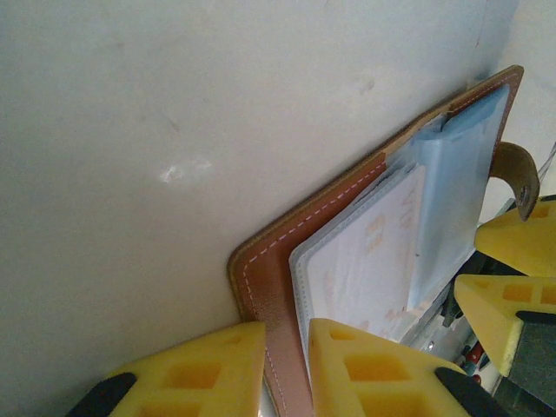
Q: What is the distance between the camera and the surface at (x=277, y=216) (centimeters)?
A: 8.3 centimeters
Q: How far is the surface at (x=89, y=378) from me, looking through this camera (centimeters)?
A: 6.1 centimeters
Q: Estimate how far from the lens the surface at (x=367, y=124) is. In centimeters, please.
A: 9.6 centimeters
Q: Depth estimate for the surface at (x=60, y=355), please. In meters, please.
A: 0.055 meters
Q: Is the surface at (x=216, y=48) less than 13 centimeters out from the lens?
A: Yes
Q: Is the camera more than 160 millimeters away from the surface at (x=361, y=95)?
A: No
